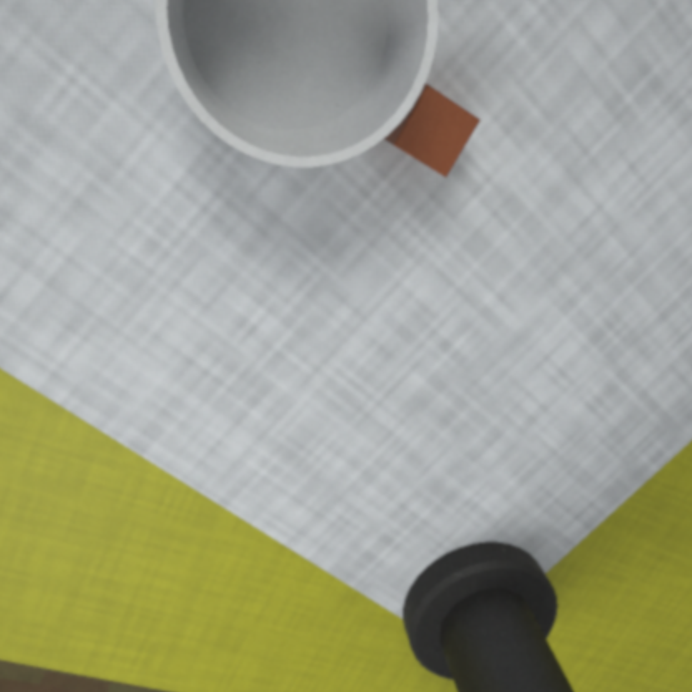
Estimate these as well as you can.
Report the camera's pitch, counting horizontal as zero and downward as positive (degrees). 66°
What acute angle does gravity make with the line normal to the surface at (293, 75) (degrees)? 0°
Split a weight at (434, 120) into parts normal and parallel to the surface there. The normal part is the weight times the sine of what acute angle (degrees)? 90°
